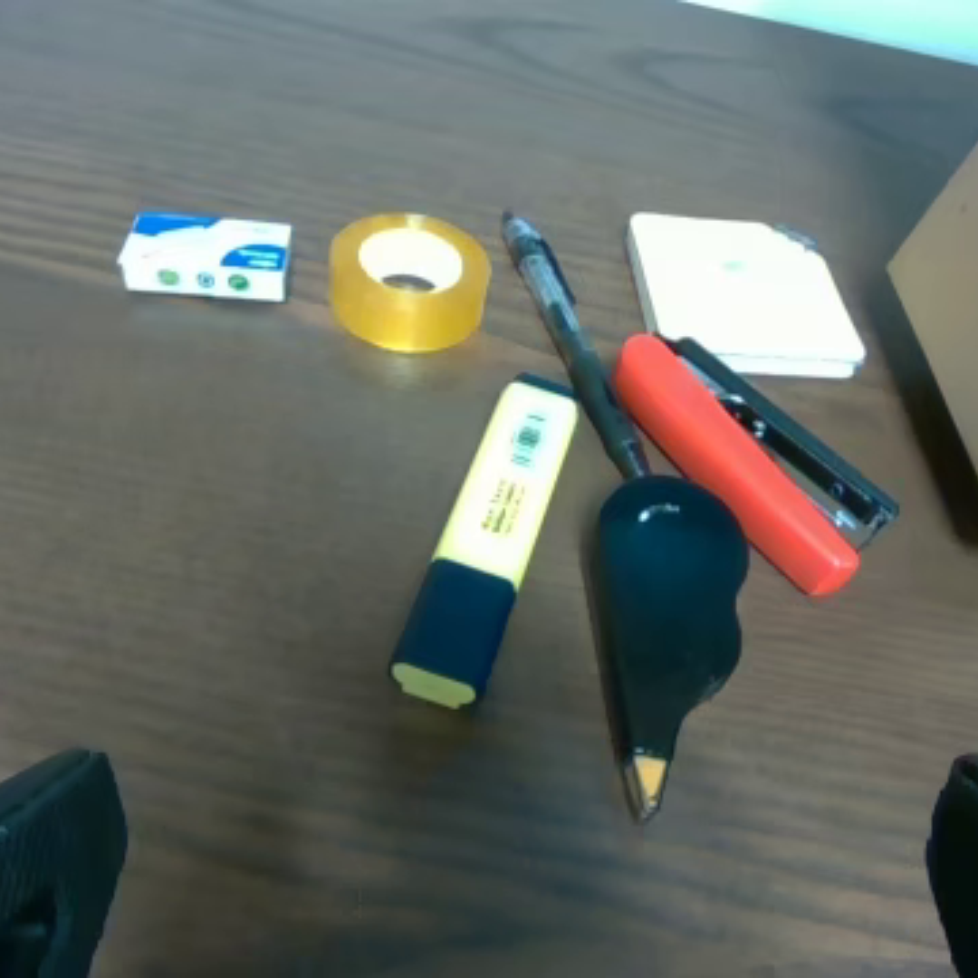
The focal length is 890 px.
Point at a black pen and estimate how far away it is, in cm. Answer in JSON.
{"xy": [541, 270], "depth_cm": 32.9}
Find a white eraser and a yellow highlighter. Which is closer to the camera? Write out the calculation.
White eraser: at (191, 254), depth ~ 29.3 cm
Yellow highlighter: at (449, 642), depth ~ 21.9 cm
Comparison: 21.9 < 29.3
Closer: yellow highlighter
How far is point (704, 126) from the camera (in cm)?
44.2
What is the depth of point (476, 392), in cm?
29.7
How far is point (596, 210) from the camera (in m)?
0.378
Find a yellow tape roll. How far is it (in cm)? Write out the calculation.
Pixel: (408, 262)
Opposite edges: (332, 283), (487, 283)
Size in the image = 487 - 332 = 155 px
Real size ~ 5.3 cm
Depth = focal length * real size / size in the image = 890 * 5.3 / 155 = 30.4 cm
